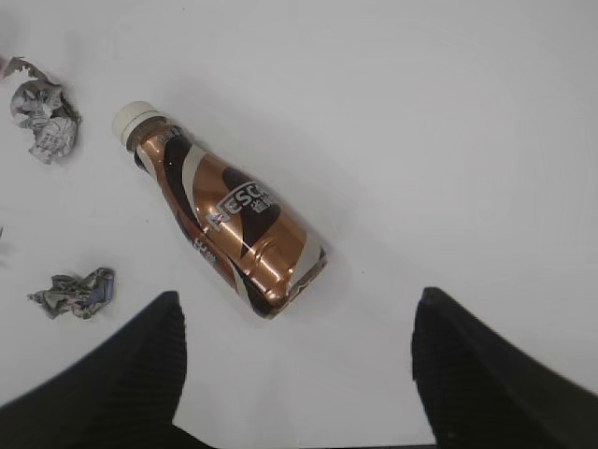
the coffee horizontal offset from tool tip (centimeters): 3.7 to the left
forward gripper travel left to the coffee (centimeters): 14.1
